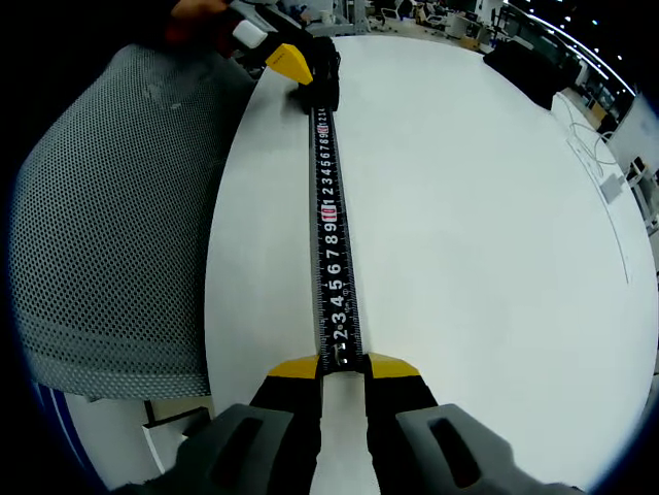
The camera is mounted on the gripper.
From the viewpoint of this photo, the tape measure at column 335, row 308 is 12.4 cm away.
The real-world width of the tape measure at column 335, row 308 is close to 2.4 cm.
